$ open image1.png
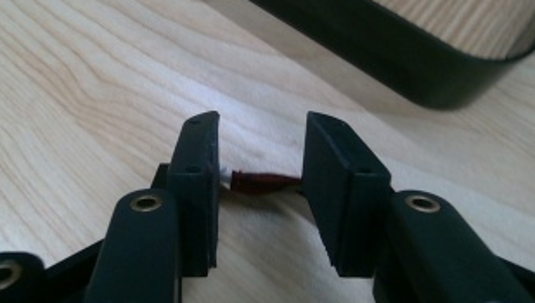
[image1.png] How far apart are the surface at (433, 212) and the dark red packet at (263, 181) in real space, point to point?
2.2 in

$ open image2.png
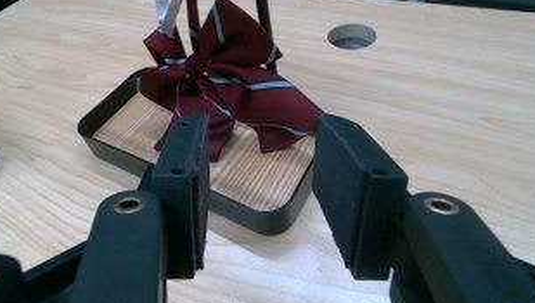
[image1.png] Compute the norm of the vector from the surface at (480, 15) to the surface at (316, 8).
2.6 in

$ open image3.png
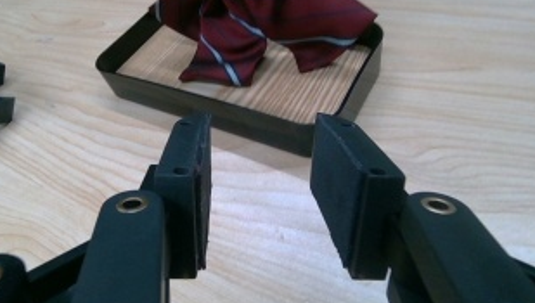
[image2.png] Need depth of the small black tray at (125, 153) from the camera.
10.9 in

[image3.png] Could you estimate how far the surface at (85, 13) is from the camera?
16.0 in

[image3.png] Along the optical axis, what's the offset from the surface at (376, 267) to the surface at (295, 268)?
4.1 in

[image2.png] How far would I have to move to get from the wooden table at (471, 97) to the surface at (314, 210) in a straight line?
6.7 in

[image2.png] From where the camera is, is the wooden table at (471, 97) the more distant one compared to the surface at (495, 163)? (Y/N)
Y

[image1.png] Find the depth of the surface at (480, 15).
6.0 in

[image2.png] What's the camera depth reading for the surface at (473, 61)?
14.0 in

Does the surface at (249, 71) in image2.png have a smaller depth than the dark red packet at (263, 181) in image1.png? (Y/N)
N

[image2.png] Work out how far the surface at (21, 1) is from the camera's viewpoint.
22.5 in

